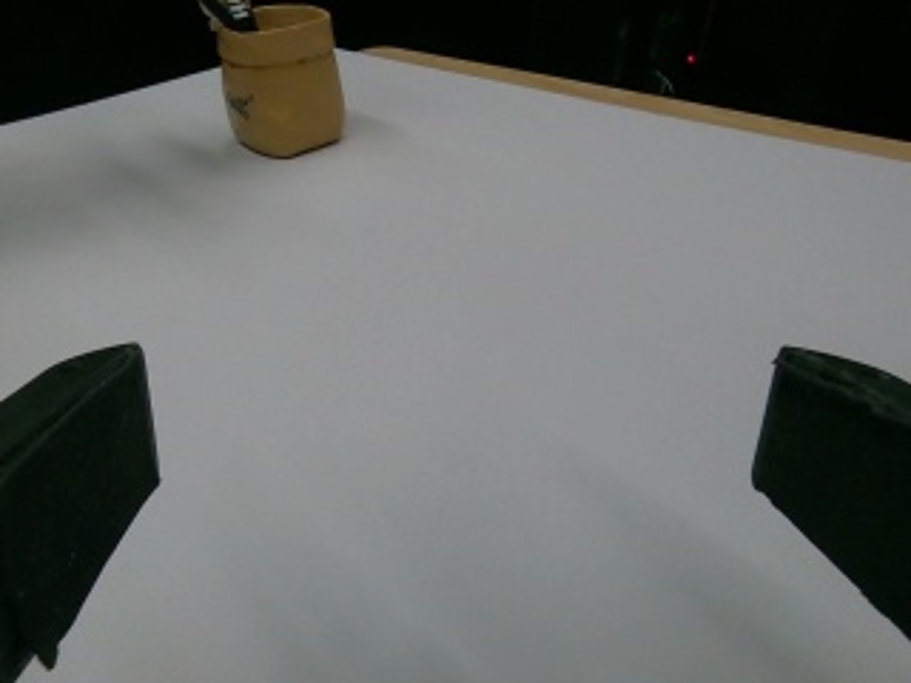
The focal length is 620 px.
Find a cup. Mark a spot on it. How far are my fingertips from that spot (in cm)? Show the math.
Where the fingertips would meet: pixel (446, 377), depth ≈ 11.2 cm
Cup: pixel (283, 81), depth ≈ 37.3 cm
Ahead = object depth - fingertip depth = 37.3 - 11.2 = 26.1 cm
Right of the fingertips ≈ -7.8 cm
Down from the fingertips ≈ -16.4 cm
Straight-line distance = √(ahead² + right² + down²) = √(26.1² + (-7.8)² + (-16.4)²) = 31.8 cm
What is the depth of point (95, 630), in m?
0.155
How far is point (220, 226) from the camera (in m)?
0.327
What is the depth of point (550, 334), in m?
0.235
